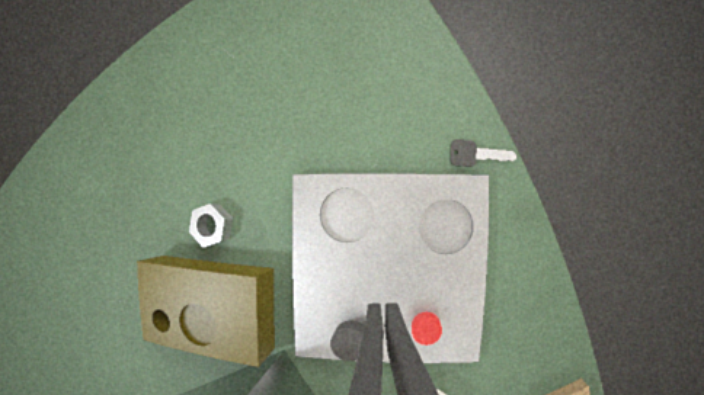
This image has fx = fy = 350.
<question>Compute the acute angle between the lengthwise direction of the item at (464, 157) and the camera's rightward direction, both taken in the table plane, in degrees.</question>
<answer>3°.</answer>
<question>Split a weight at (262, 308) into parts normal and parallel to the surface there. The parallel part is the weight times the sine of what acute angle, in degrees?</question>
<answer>88°.</answer>
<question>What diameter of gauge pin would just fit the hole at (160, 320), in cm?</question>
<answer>2.1 centimeters.</answer>
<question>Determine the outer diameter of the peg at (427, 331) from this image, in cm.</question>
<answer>2.3 centimeters.</answer>
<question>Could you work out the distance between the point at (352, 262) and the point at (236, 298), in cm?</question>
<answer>9.3 centimeters.</answer>
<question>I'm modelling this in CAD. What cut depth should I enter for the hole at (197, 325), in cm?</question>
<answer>0.6 centimeters.</answer>
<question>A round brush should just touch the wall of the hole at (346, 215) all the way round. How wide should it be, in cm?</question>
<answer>4.2 centimeters.</answer>
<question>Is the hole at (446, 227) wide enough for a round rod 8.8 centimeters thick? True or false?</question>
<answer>False.</answer>
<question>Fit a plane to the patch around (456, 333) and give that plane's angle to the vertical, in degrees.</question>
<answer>90°.</answer>
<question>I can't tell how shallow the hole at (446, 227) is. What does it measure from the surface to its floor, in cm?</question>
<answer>0.7 centimeters.</answer>
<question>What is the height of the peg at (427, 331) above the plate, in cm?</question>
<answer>1.3 centimeters.</answer>
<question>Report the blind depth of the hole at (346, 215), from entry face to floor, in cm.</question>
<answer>0.6 centimeters.</answer>
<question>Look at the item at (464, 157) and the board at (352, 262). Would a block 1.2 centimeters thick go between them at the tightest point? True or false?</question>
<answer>False.</answer>
